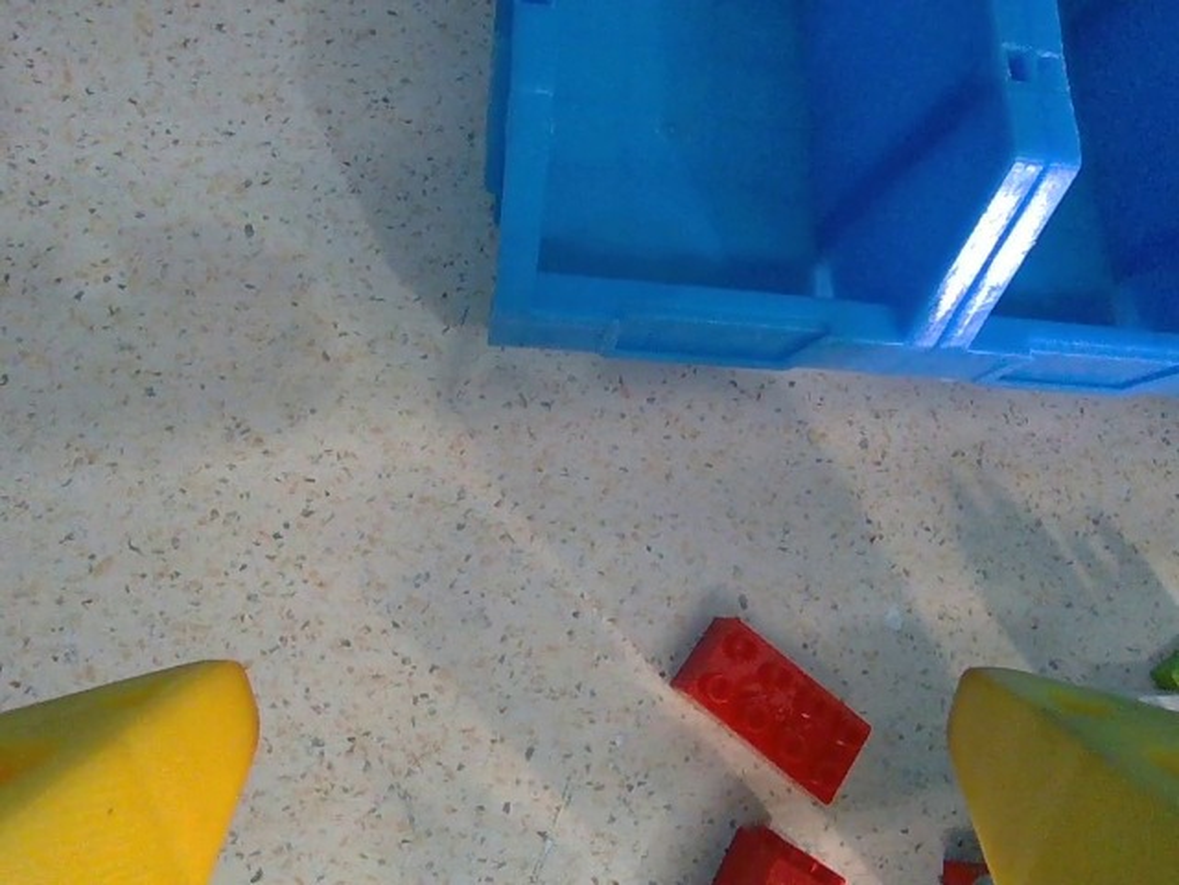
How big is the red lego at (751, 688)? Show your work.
True size ≈ 6.6 cm
Edges: (696, 645), (850, 765)
Size in the image = sqrt((850 - 696)^2 + (765 - 645)^2) = 195 px
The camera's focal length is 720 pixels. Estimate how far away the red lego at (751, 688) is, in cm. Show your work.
Distance = focal length * true size / size in the image = 720 * 6.6 / 195 = 24.4 cm
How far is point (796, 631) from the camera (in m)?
0.274
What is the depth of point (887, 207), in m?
0.268
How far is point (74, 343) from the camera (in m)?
0.248
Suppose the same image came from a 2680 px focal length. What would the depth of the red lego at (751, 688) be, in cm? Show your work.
Distance = focal length * true size / size in the image = 2680 * 6.6 / 195 = 90.7 cm
